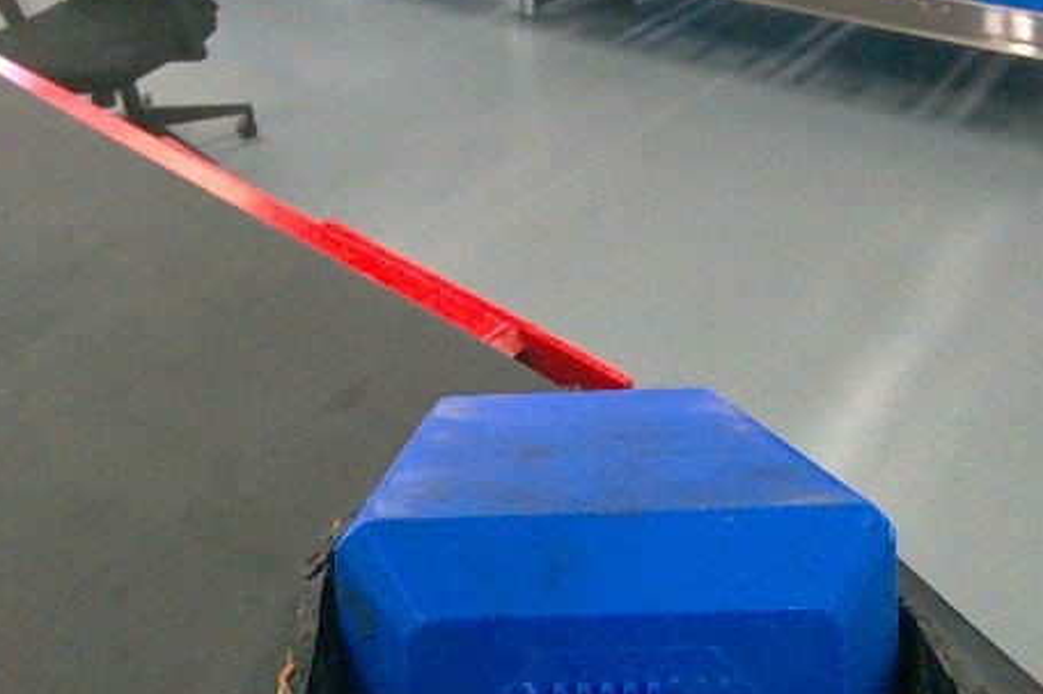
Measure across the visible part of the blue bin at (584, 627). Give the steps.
True size ≈ 4.5 cm
Edges: (342, 627), (897, 627)
Size in pixels = 897 - 342 = 555 px
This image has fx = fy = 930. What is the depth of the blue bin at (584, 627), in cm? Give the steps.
Depth = focal length · true size / size in pixels = 930 · 4.5 / 555 = 7.5 cm
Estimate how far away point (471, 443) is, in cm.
9.9
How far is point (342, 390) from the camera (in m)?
0.626
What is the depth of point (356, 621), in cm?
7.5
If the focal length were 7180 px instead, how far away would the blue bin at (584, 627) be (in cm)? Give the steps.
Depth = focal length · true size / size in pixels = 7180 · 4.5 / 555 = 58.2 cm
